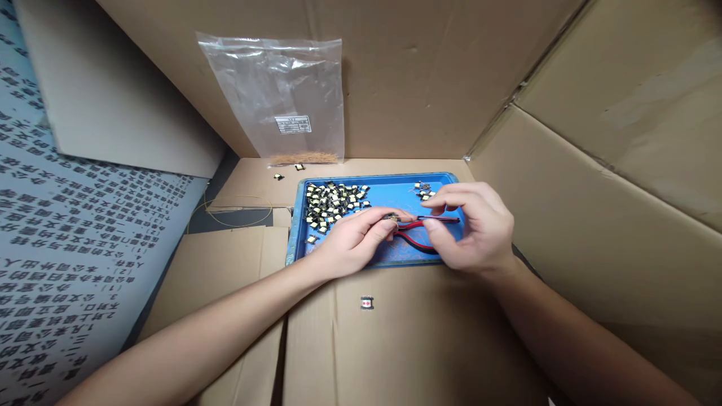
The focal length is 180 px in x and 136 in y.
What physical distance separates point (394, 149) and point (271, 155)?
28.7 centimetres

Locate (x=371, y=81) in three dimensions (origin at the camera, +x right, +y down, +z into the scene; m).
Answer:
(0.021, -0.261, 0.290)

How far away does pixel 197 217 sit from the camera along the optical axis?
1.158ft

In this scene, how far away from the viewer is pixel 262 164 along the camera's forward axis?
43.6 cm

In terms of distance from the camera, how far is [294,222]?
1.006 feet

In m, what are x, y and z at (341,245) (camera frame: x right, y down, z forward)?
(-0.020, 0.064, 0.208)

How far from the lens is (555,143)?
0.247 metres

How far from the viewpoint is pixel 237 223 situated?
1.110ft

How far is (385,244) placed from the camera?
1.017ft

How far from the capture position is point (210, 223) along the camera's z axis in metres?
0.342

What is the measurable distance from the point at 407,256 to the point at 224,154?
545 millimetres

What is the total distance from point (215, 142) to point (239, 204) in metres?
0.231

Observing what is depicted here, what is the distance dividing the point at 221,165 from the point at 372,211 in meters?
0.446

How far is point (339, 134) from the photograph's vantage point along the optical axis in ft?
1.215

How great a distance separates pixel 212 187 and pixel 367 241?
0.404 metres

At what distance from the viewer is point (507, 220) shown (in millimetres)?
162

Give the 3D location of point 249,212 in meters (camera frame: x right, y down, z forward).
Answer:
(-0.218, 0.024, 0.359)

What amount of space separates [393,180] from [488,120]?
0.235 m
